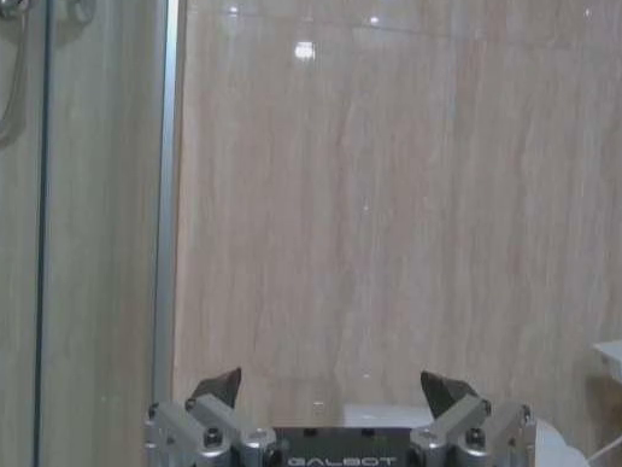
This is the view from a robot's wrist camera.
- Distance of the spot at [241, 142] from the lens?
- 33.9 in
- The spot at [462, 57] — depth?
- 33.6 in
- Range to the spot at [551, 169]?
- 33.1 in
